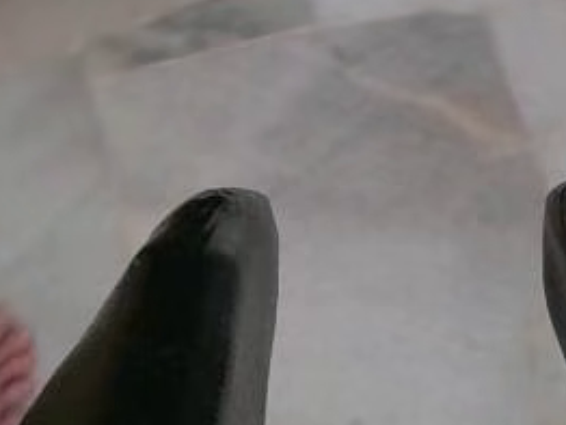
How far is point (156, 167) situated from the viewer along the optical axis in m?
0.715

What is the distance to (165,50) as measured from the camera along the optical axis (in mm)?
725

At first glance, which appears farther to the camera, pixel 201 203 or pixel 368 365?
pixel 368 365

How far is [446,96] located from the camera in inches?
25.86

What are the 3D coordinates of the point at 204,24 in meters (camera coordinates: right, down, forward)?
(-0.063, -0.152, 0.716)

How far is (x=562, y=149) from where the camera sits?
2.080 ft

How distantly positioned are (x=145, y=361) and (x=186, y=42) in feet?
2.204

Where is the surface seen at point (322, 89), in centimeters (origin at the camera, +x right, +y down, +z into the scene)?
(3.2, -9.5, 68.2)

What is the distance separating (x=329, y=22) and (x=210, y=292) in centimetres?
63.1

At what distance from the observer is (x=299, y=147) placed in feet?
2.241

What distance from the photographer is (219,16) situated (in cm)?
71.2

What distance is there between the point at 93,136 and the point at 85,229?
0.076m

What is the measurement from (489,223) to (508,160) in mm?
48

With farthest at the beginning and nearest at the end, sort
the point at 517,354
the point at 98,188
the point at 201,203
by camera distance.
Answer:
the point at 98,188 → the point at 517,354 → the point at 201,203

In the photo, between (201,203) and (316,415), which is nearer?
(201,203)

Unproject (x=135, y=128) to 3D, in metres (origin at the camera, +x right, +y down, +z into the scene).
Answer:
(-0.118, -0.068, 0.725)

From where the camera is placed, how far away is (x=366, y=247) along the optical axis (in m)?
0.665

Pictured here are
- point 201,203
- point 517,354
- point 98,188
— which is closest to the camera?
point 201,203

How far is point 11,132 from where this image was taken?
764mm

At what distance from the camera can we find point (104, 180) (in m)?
0.728

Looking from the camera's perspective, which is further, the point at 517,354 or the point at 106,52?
the point at 106,52

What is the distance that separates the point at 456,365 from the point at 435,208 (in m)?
0.115
